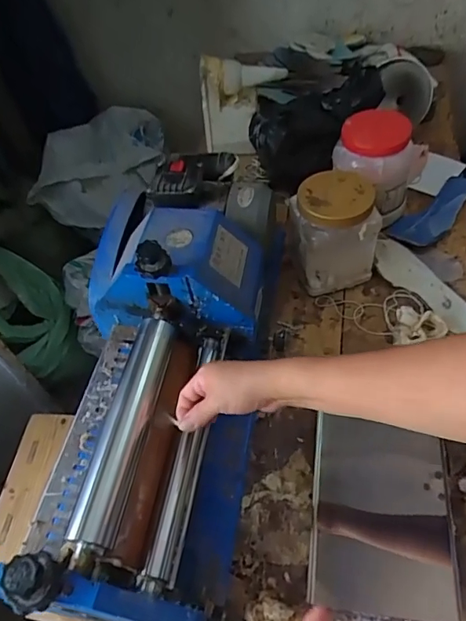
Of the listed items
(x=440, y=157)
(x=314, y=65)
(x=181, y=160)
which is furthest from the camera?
(x=314, y=65)

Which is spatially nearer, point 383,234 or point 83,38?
point 383,234

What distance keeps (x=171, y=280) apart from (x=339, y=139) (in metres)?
0.476

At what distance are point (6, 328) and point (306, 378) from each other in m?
1.235

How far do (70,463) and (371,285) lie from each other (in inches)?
22.29

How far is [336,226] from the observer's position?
2.365 feet

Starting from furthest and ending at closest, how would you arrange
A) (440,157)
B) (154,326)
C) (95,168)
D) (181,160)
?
1. (95,168)
2. (440,157)
3. (181,160)
4. (154,326)

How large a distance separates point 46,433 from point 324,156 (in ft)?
2.694

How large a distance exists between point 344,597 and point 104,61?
1.683m

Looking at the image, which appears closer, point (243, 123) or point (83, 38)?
point (243, 123)

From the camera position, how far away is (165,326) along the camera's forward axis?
58.1 centimetres

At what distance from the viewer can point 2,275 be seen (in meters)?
1.581

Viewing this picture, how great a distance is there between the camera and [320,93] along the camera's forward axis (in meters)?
1.148

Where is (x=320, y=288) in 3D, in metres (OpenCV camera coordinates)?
(0.154, -0.038, 0.832)

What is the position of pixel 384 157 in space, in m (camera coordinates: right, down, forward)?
(0.259, -0.262, 0.809)

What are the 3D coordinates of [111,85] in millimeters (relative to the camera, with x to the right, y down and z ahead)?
(-429, -790, 1663)

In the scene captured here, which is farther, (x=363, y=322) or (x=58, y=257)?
(x=58, y=257)

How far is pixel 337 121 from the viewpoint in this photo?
906mm

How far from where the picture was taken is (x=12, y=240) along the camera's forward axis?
1.541 metres

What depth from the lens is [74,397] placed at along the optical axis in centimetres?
146.5

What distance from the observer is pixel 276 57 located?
1.304 metres

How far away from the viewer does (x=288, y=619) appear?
0.534m

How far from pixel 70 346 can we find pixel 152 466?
1029 mm
